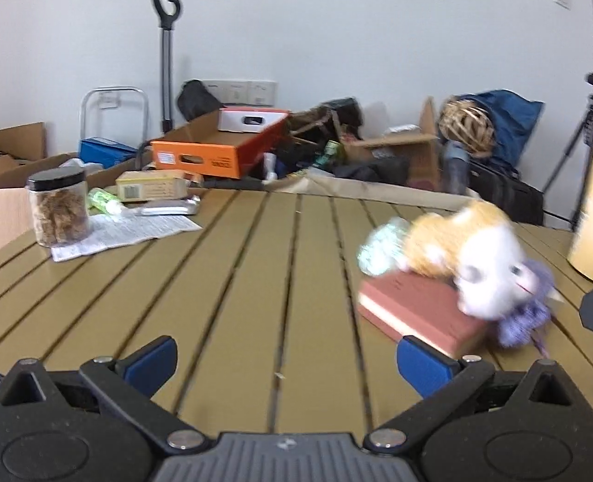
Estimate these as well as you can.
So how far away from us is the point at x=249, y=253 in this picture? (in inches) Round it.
approximately 16 inches
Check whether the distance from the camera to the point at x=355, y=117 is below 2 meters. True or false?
true
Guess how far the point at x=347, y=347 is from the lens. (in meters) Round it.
approximately 0.26 meters
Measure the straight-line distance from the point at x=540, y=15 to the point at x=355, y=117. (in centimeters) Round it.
approximately 100 centimeters
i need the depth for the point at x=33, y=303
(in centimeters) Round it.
approximately 26 centimeters
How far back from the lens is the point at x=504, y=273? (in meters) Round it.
approximately 0.21 meters
